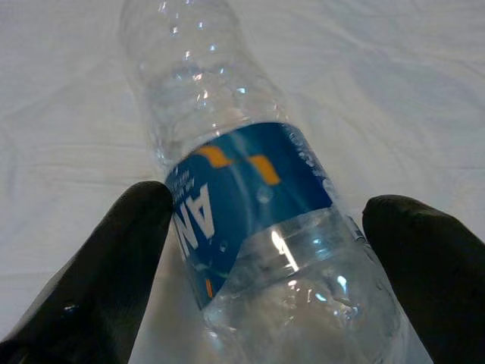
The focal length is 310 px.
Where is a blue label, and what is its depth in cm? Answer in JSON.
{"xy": [256, 177], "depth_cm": 8.7}
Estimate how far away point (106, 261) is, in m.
0.062
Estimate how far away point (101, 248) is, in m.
0.064
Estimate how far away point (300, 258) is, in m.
0.081
